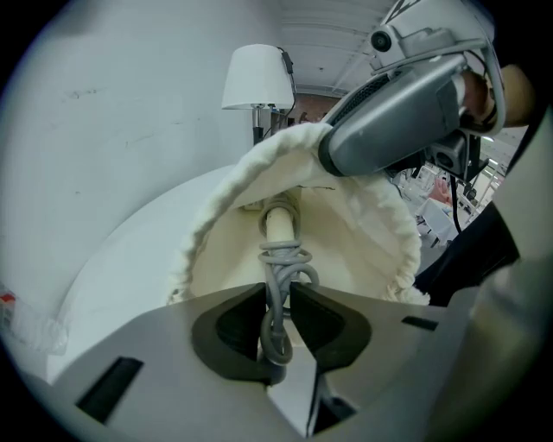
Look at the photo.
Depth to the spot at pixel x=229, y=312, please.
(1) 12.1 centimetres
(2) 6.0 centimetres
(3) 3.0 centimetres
2

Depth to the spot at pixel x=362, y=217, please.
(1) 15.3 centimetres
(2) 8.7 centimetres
2

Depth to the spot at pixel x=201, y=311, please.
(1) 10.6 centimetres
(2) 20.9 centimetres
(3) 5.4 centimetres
3

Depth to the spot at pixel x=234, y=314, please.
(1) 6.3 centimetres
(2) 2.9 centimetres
1

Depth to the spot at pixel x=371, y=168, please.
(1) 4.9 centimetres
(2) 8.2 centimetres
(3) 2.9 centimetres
1

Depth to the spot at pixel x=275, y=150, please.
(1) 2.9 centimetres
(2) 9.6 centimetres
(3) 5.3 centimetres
3

